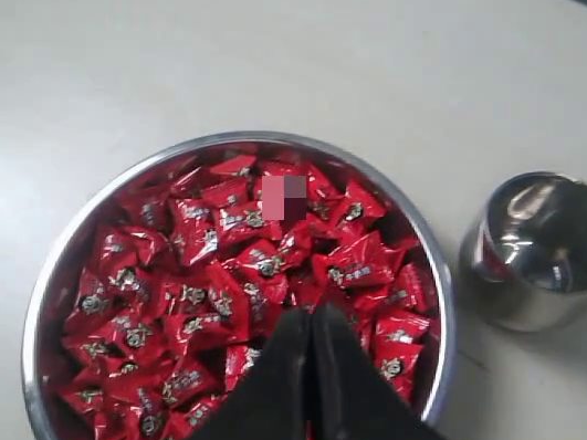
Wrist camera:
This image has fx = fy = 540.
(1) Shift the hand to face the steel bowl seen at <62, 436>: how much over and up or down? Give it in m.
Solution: left by 0.125 metres, down by 0.136 metres
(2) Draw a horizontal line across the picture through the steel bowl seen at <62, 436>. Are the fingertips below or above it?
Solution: above
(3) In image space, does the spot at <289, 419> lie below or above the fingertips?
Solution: below
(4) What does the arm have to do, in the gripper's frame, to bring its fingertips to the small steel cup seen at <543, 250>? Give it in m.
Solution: right by 0.139 metres, down by 0.069 metres, forward by 0.192 metres
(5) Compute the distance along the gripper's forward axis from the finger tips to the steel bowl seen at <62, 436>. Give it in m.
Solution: ~0.119 metres
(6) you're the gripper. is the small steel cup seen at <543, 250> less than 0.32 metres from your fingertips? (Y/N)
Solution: Y
